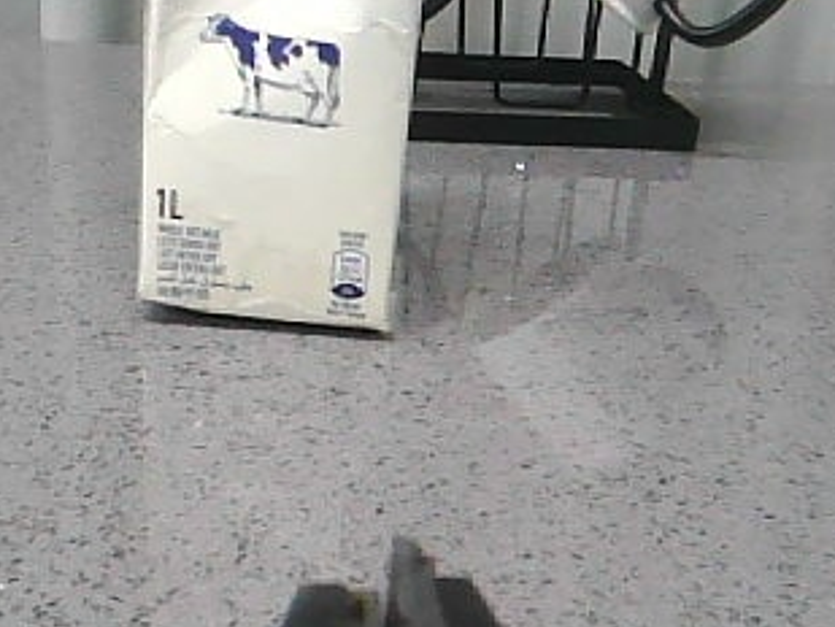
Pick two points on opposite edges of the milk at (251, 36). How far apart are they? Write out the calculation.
Physical size ≈ 7.1 cm
Edges: (147, 27), (414, 52)
Size in pixels = √((414 − 147)² + (52 − 27)²) = 268 px
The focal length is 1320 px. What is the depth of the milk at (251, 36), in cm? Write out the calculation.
Distance from the camera = focal length × physical size ÷ size in pixels = 1320 × 7.1 ÷ 268 = 35.0 cm
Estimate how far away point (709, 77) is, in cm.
79.7
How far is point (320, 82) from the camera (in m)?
0.353
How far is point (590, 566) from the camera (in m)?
0.284
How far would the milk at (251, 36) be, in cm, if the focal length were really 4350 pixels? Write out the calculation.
Distance from the camera = focal length × physical size ÷ size in pixels = 4350 × 7.1 ÷ 268 = 115.2 cm
